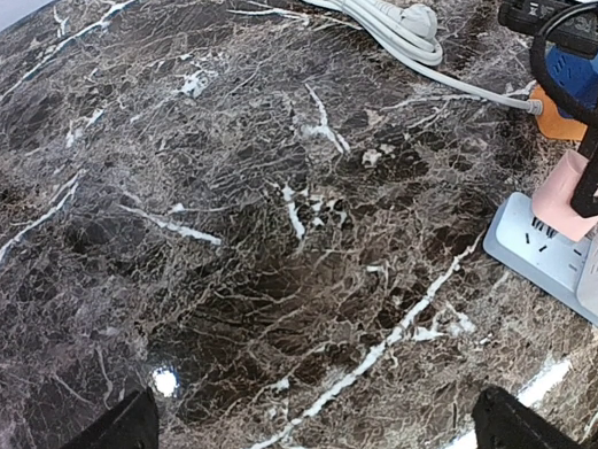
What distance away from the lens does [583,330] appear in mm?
234

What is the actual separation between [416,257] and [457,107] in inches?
5.35

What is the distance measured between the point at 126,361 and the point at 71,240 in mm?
101

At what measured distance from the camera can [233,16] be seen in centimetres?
33.6

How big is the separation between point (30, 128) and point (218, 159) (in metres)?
0.20

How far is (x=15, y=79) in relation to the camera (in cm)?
32.3

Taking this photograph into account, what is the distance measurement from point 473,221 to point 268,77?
7.77 inches

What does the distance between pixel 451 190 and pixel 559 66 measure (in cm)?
14.0

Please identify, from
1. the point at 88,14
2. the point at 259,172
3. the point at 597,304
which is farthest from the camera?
the point at 88,14

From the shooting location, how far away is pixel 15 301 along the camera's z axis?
249 mm

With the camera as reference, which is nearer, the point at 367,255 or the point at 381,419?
the point at 381,419

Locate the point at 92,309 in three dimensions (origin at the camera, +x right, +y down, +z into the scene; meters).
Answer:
(-0.145, 0.061, 0.248)

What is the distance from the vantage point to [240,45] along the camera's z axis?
1.056 feet

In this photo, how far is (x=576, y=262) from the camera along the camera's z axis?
0.734 feet

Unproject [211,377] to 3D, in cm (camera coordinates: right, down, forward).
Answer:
(-5.6, 9.7, 23.4)

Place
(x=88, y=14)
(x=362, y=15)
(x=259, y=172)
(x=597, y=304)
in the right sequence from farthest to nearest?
(x=88, y=14), (x=362, y=15), (x=259, y=172), (x=597, y=304)

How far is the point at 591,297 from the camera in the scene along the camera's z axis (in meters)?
0.20

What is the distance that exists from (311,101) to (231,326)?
0.18 meters

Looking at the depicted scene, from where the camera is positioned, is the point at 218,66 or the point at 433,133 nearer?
the point at 433,133

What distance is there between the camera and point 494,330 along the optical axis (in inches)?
9.40

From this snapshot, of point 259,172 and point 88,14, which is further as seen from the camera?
point 88,14

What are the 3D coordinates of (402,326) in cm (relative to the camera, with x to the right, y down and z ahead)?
(6.6, 6.6, 24.2)

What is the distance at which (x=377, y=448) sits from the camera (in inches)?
8.54
